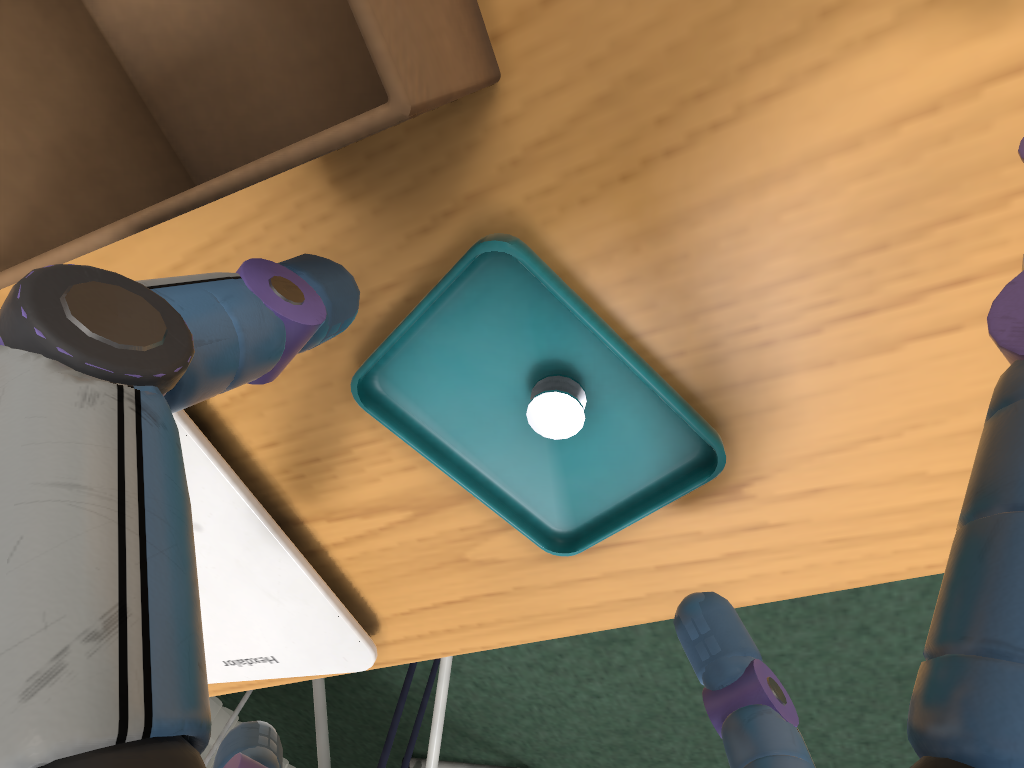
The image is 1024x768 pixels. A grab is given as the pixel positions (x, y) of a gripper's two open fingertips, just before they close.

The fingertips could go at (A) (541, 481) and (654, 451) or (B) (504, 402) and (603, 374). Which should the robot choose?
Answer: B

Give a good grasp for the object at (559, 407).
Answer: [[501, 391], [614, 410]]

